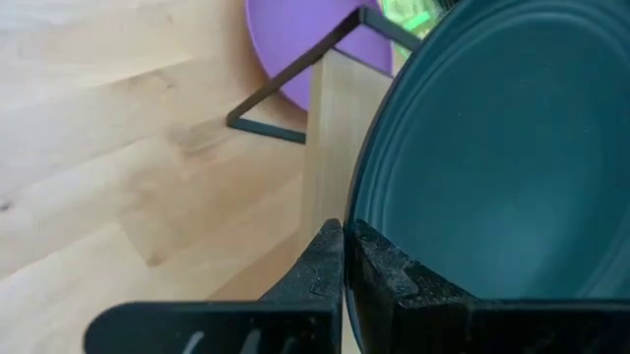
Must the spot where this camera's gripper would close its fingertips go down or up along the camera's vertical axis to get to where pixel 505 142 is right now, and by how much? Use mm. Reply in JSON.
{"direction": "up", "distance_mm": 35}

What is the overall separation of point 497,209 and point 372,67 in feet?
0.38

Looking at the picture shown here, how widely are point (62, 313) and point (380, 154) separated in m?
0.25

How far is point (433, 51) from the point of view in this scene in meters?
0.11

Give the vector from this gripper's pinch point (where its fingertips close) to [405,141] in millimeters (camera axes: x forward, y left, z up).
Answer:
(9, -22, 33)

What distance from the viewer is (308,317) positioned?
3.5 centimetres

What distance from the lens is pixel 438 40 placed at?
0.348 ft

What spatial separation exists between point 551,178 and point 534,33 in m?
0.07

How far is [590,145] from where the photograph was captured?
153 millimetres

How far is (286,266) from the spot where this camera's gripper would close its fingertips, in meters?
0.23

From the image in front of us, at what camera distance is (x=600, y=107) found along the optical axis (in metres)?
0.15

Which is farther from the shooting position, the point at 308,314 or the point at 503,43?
the point at 503,43

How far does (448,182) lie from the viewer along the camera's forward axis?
13.1 centimetres

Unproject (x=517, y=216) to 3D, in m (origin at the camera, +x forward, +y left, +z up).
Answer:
(0.149, -0.094, -0.017)

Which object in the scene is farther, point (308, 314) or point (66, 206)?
point (66, 206)

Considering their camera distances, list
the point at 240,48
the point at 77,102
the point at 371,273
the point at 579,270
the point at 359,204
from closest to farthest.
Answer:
the point at 371,273
the point at 359,204
the point at 579,270
the point at 77,102
the point at 240,48

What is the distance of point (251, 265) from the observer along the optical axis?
30.1 centimetres

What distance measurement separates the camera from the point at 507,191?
14.4 centimetres

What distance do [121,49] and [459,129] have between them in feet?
0.84

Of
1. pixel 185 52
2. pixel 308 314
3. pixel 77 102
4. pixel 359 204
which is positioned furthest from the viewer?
pixel 185 52

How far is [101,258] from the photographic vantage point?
23.3 centimetres

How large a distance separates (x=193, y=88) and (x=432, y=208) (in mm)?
236

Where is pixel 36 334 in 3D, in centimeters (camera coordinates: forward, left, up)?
(20.9, 18.6, -10.3)

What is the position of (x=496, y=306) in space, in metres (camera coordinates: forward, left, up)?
(0.035, -0.020, -0.014)

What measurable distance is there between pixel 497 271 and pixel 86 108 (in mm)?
287

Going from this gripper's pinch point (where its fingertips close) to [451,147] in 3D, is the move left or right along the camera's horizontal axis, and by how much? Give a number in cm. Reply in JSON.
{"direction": "right", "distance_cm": 4.4}

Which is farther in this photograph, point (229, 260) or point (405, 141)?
point (229, 260)
